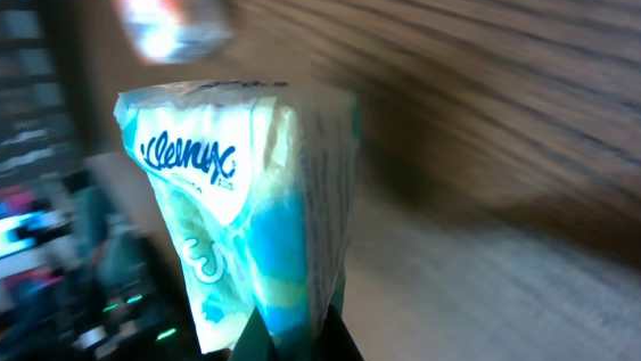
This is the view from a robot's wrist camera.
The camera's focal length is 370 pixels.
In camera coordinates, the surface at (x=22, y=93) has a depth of 37.9 centimetres.
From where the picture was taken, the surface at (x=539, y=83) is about 7.9 centimetres away.
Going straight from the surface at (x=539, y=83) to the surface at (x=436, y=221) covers 4.7 centimetres.
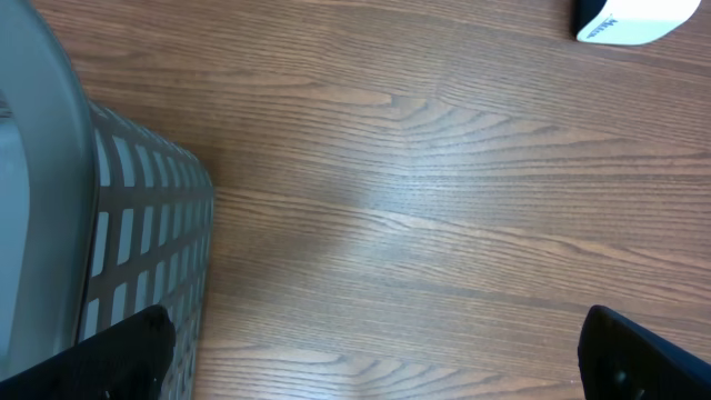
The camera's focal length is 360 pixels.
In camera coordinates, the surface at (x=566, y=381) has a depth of 40.9 centimetres.
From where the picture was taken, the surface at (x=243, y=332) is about 38.6 centimetres away.
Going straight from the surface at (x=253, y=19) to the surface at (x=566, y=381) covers 52.5 centimetres.
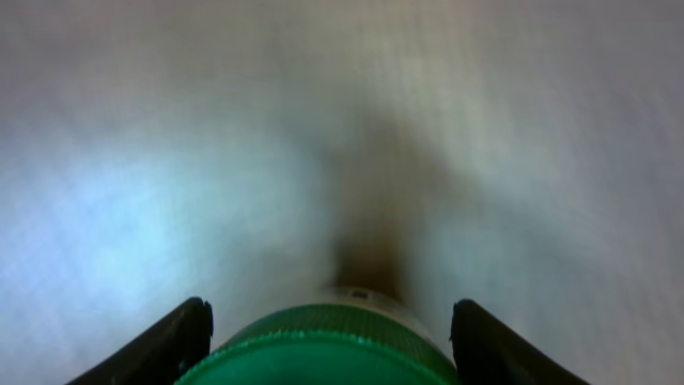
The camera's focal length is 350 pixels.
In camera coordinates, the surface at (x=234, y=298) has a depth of 15.2 centimetres.
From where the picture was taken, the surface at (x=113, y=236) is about 15.5 centimetres away.
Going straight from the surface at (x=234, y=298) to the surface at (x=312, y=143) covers 7.6 centimetres.
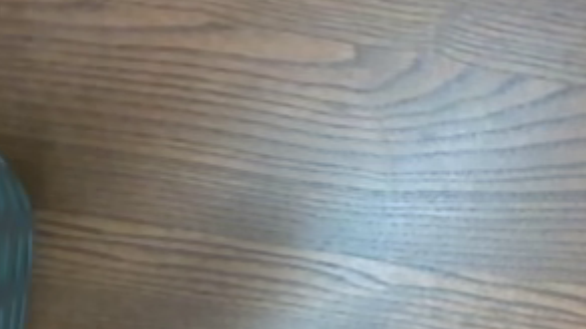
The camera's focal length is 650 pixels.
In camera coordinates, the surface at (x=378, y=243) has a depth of 38.5 centimetres.
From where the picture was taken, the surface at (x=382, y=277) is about 38.4 centimetres away.
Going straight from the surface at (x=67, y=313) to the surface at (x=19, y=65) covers 14.5 centimetres.
